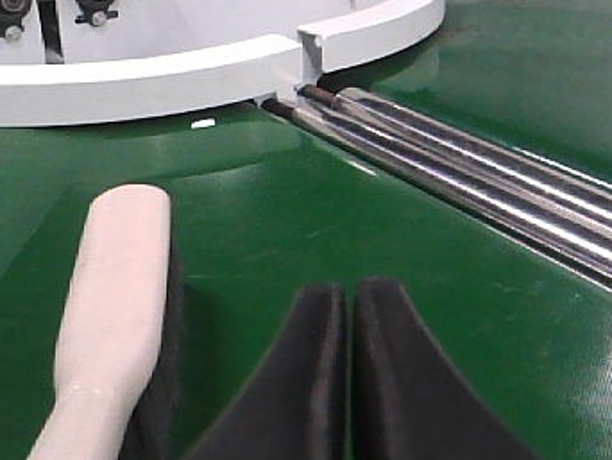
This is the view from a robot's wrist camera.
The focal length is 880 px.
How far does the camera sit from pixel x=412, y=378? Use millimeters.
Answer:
92 millimeters
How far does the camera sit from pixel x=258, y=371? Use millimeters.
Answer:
93 millimeters
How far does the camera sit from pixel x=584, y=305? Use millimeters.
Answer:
435 millimeters
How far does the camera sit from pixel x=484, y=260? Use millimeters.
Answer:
471 millimeters
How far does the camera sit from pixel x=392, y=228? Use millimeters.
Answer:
504 millimeters
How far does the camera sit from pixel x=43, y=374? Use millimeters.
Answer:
399 millimeters
